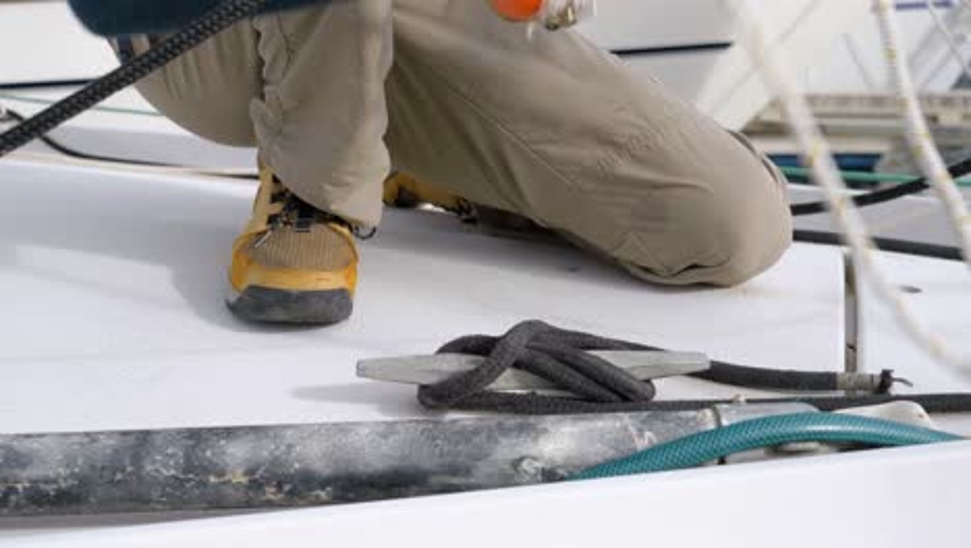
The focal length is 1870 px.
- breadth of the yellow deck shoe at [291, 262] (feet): 0.4
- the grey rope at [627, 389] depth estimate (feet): 4.7
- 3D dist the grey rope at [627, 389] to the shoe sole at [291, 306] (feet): 1.0
